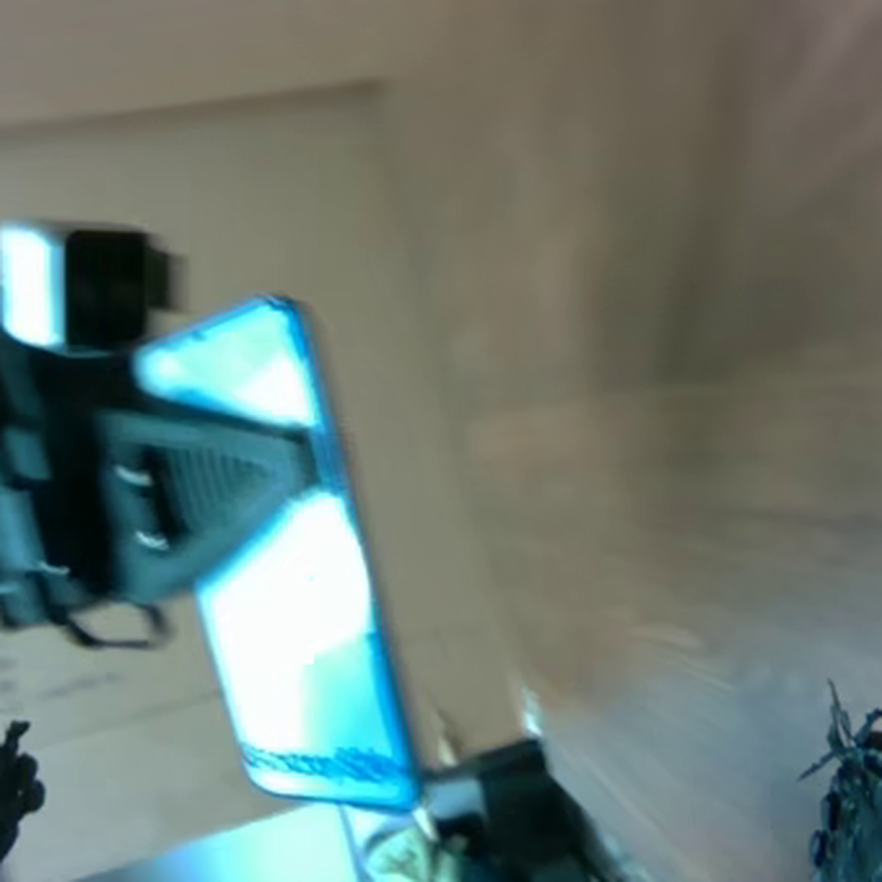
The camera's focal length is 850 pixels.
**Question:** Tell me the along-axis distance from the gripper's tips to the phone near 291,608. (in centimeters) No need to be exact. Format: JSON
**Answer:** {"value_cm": 15}

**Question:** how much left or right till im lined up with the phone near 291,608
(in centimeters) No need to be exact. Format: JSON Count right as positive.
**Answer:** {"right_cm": -5}

